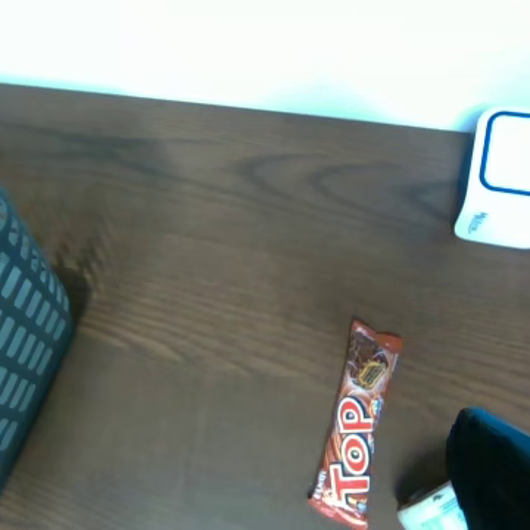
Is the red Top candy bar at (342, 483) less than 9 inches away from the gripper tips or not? No.
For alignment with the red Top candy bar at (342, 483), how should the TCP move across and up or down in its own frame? 4.3 inches to the right; 11.0 inches down.
